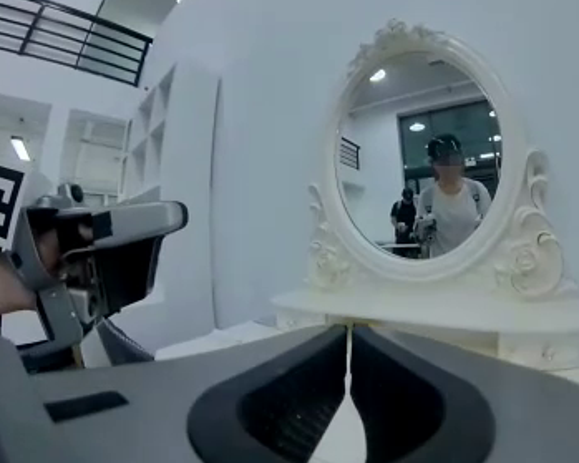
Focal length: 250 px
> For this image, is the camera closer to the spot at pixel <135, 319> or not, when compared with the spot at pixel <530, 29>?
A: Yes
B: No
B
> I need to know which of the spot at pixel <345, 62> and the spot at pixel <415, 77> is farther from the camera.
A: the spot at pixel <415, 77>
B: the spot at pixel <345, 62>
B
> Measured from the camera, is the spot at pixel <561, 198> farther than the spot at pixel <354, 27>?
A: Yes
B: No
B
